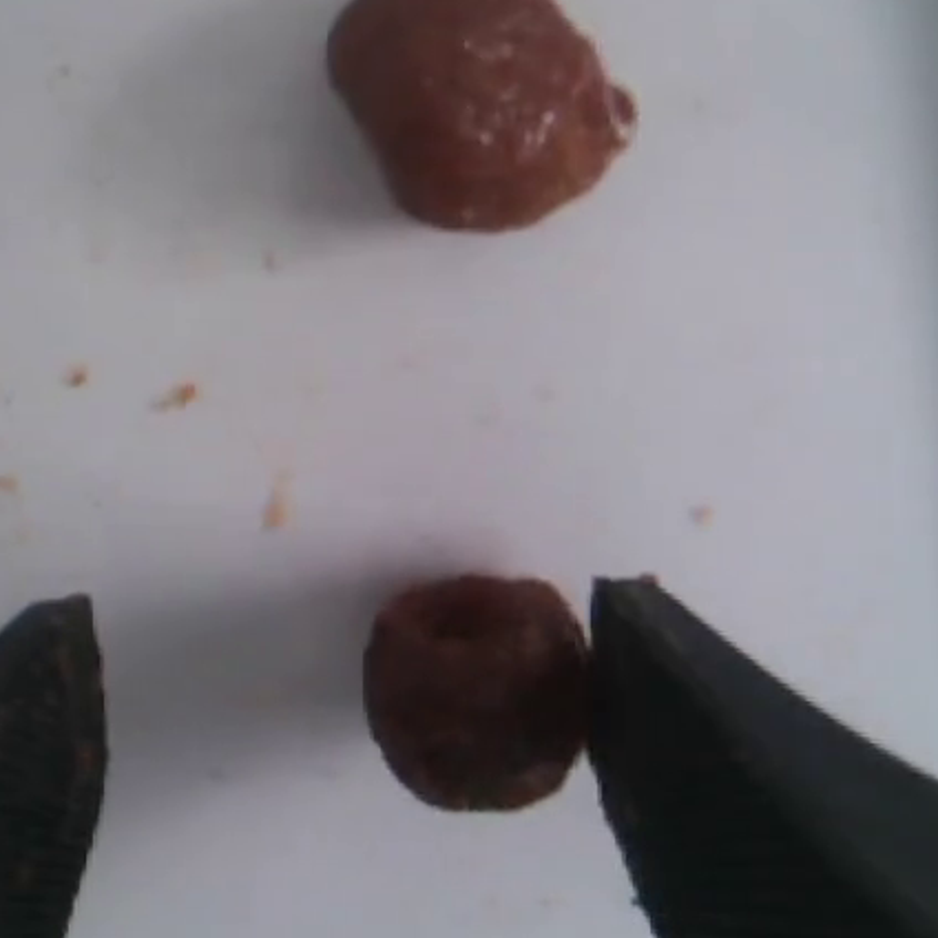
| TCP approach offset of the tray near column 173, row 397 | 2.1 cm |
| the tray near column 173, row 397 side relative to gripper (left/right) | left |
